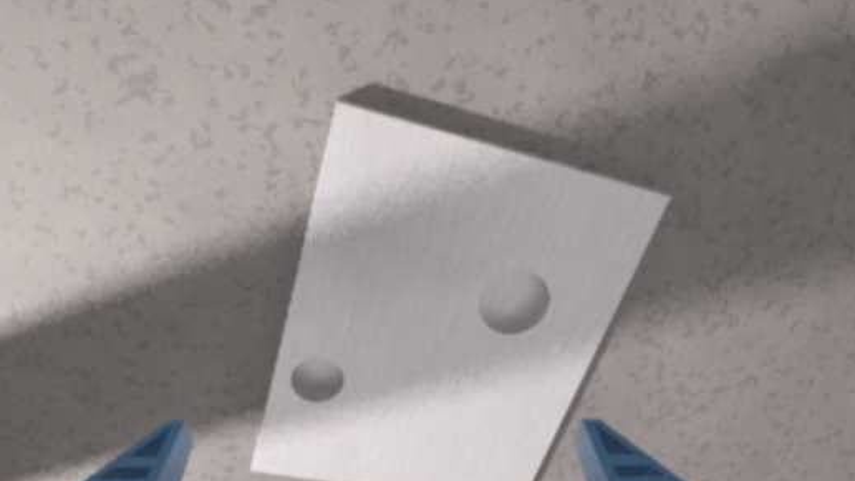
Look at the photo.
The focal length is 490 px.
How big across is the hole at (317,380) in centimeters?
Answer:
around 2.0 cm
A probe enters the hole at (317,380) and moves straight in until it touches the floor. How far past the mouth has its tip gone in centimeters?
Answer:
around 0.7 cm
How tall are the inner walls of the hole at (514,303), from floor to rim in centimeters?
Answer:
around 0.7 cm
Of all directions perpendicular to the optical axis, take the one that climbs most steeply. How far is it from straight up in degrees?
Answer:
around 68°
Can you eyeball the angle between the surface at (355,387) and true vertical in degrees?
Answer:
around 90°
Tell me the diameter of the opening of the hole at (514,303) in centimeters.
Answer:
around 2.6 cm
